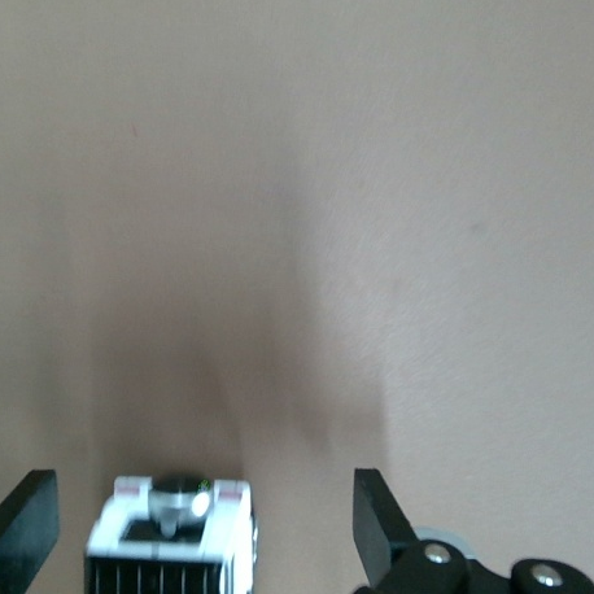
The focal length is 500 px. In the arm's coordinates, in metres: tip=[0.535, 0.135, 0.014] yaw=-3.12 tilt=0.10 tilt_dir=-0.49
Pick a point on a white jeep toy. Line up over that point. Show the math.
White jeep toy: pixel (177, 534)
Going straight down, the gripper lands at: (215, 453)
Error right in the picture ≈ -0.007 m
Error up in the picture ≈ -0.014 m
Picture right, in the arm's axes = (cos(yaw), sin(yaw)) = (cos(-3.12), sin(-3.12)) = (-1.000, -0.022)
Picture up, in the arm's axes = (-sin(yaw), cos(yaw)) = (0.022, -1.000)
Move = error right × picture right + error up × picture up = -0.007 × (-1.000, -0.022) + (-0.014) × (0.022, -1.000) = (0.007, 0.014) m
New position = tip + move = (0.535, 0.135) + (0.007, 0.014) = (0.542, 0.149) m
Length of the move = √(0.007² + 0.014²) = 0.016 m
Lined up before moving (within 0.02 m)? 0.016 < 0.02, so yes
